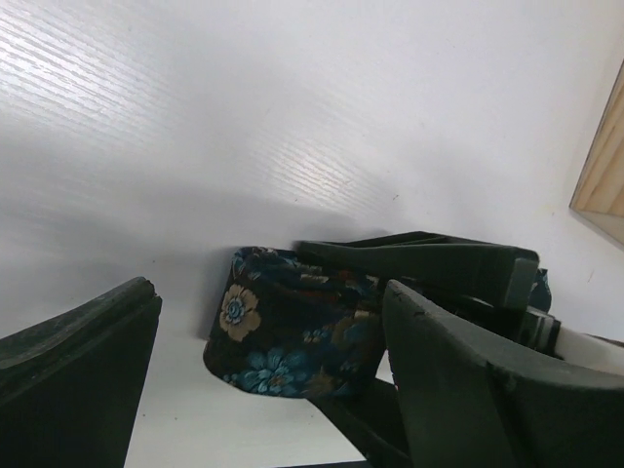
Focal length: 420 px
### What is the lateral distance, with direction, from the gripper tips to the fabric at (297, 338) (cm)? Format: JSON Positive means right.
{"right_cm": 1.2}

